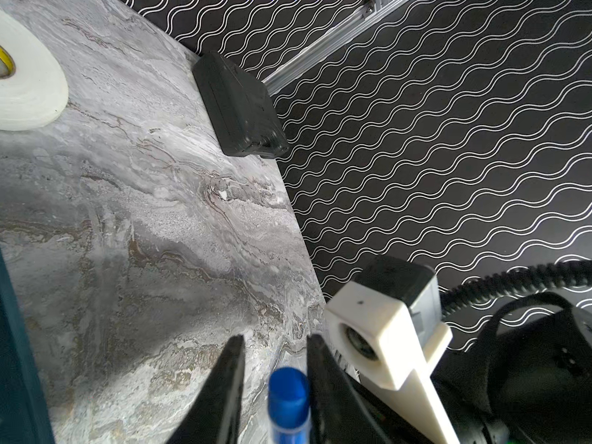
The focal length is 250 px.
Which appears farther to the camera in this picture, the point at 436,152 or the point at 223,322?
the point at 436,152

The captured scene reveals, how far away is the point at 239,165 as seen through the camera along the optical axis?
1.698ft

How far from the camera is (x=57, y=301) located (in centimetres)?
18.9

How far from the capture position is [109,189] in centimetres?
25.4

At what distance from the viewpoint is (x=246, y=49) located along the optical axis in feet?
1.99

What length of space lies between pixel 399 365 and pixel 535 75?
2.273ft

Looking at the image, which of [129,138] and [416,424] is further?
[129,138]

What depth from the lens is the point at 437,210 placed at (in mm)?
613

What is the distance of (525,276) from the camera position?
127 mm

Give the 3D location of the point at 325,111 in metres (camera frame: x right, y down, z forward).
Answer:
(0.080, -0.297, 0.705)

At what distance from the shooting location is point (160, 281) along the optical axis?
0.28 metres

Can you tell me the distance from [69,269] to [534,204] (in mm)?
764

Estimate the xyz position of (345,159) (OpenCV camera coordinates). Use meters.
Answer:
(0.131, -0.163, 0.691)

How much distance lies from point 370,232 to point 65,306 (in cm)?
62.0

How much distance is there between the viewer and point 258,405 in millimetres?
357

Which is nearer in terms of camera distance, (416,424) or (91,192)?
(416,424)

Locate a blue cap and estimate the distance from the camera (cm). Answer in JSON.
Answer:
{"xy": [289, 396], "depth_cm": 7.8}

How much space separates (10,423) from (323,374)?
181 millimetres
